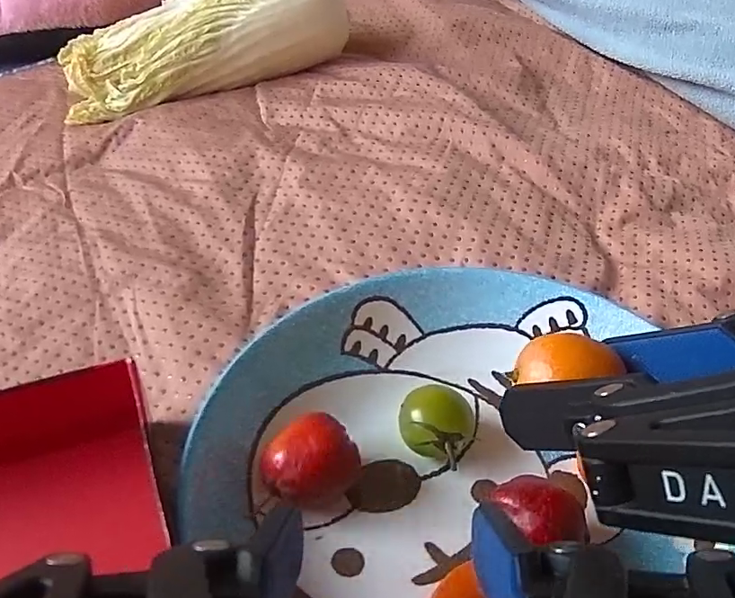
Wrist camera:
- Report the depth value at the surface at (x=520, y=247). Answer in centimeters. Answer in a sentence.
- The camera sees the surface at (x=520, y=247) at a depth of 31.0 cm.
- Report the depth value at the surface at (x=293, y=135). Answer in centimeters. Answer in a sentence.
- The camera sees the surface at (x=293, y=135) at a depth of 39.7 cm.
- Report the depth value at the surface at (x=146, y=115). Answer in centimeters. Answer in a sentence.
- The camera sees the surface at (x=146, y=115) at a depth of 41.6 cm.
- Report the depth value at the surface at (x=179, y=566). Answer in centimeters. Answer in a sentence.
- The camera sees the surface at (x=179, y=566) at a depth of 9.3 cm.
- Report the depth value at the surface at (x=508, y=31). Answer in centimeters. Answer in a sentence.
- The camera sees the surface at (x=508, y=31) at a depth of 48.4 cm.
- Report the depth value at the surface at (x=526, y=98). Answer in centimeters. Answer in a sentence.
- The camera sees the surface at (x=526, y=98) at a depth of 43.6 cm.
